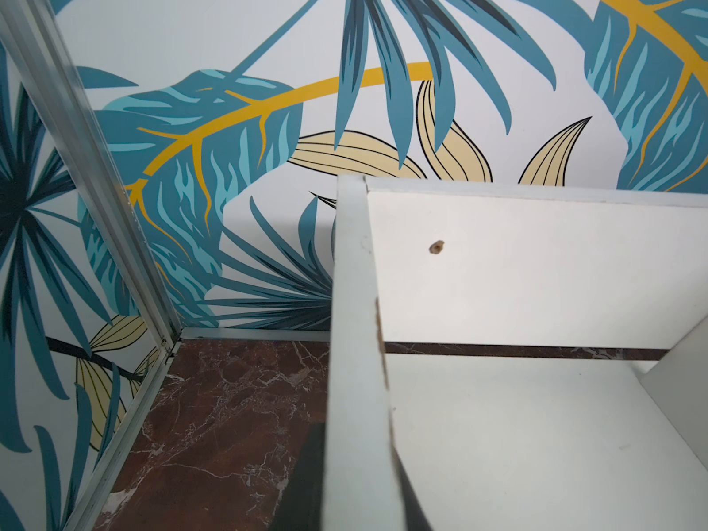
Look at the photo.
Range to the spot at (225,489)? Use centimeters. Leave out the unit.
33.8
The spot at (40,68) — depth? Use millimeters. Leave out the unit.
271
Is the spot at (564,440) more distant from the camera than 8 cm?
Yes.
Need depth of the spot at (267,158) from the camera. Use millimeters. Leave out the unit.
361
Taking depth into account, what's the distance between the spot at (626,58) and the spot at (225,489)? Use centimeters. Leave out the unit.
62.5
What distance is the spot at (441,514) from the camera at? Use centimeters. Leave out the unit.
13.2
